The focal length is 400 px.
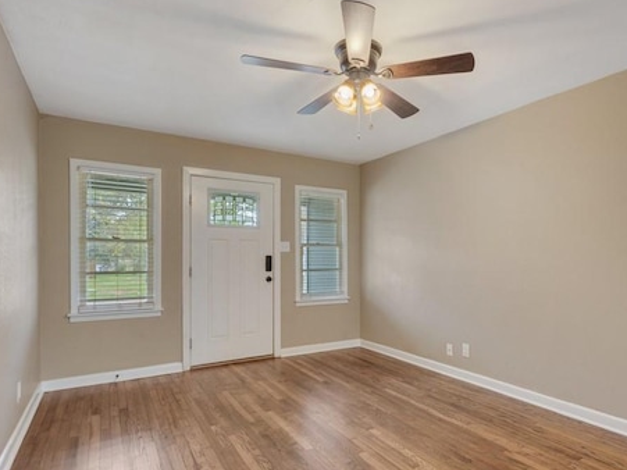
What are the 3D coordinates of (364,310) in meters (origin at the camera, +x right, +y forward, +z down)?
(0.71, 5.22, 1.02)

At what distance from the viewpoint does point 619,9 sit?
194 cm

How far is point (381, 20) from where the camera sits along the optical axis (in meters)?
2.17

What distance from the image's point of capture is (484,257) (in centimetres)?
352

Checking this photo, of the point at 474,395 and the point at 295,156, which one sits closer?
the point at 474,395

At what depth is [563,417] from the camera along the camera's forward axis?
8.88 feet

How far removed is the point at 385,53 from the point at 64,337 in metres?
3.67

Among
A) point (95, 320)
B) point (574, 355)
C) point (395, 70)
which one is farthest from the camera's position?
point (95, 320)

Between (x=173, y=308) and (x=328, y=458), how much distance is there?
2556mm

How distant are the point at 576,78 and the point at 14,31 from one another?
353 cm

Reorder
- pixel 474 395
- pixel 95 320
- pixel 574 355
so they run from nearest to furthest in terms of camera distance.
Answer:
pixel 574 355 < pixel 474 395 < pixel 95 320

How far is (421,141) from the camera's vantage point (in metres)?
4.29

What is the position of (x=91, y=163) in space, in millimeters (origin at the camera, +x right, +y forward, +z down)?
(-2060, 4071, -660)

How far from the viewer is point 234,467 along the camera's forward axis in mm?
2287

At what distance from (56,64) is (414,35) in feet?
7.70

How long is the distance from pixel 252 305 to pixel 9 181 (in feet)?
8.55

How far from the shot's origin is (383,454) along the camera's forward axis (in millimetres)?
2345

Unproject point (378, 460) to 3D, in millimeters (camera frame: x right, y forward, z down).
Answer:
(394, 2265, 1345)

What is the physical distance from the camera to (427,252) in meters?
4.19

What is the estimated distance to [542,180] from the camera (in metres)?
3.04

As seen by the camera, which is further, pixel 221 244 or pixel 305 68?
pixel 221 244

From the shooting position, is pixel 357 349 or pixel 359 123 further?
pixel 357 349

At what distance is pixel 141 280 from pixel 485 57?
3.68 meters
